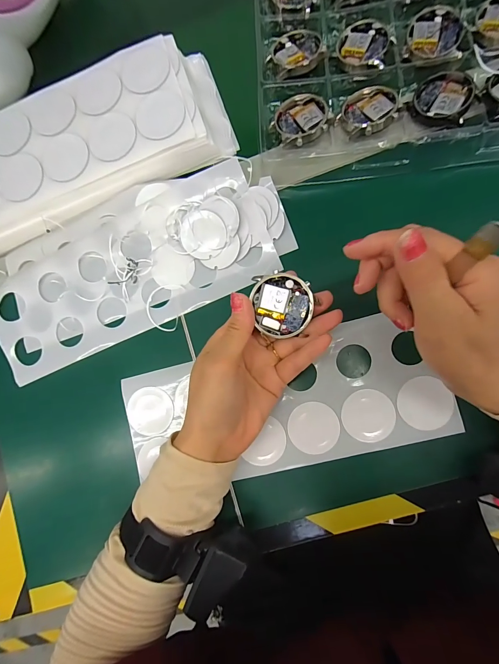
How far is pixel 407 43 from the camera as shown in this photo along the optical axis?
29.3cm

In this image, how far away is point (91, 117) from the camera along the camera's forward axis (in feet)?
1.003

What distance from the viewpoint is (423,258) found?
15.7cm

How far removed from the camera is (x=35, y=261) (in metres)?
0.330

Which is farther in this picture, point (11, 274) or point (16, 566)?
point (11, 274)

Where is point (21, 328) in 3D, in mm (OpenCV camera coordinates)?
(-222, 0, 320)

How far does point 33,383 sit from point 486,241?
370 mm

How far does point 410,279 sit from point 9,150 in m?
0.363

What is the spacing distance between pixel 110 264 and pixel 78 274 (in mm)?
35

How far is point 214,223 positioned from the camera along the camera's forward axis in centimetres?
29.2

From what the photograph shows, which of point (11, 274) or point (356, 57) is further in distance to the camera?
point (11, 274)

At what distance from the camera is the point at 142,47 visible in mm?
306

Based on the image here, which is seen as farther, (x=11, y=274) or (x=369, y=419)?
(x=11, y=274)

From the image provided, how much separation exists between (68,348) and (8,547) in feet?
0.629

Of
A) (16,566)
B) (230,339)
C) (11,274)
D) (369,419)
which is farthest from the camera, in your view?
(11,274)

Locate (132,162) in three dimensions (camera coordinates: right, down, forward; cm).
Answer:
(-10.0, -14.4, 29.4)

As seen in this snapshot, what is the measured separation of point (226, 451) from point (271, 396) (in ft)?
0.173

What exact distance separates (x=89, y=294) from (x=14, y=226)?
0.095 m

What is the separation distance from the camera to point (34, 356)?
0.318m

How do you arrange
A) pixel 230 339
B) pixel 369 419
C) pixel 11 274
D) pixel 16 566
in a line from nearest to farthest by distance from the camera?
1. pixel 230 339
2. pixel 369 419
3. pixel 16 566
4. pixel 11 274

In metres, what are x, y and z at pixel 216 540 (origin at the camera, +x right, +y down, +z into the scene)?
(-0.023, 0.151, 0.212)

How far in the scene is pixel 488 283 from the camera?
153mm

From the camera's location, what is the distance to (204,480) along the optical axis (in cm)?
20.9
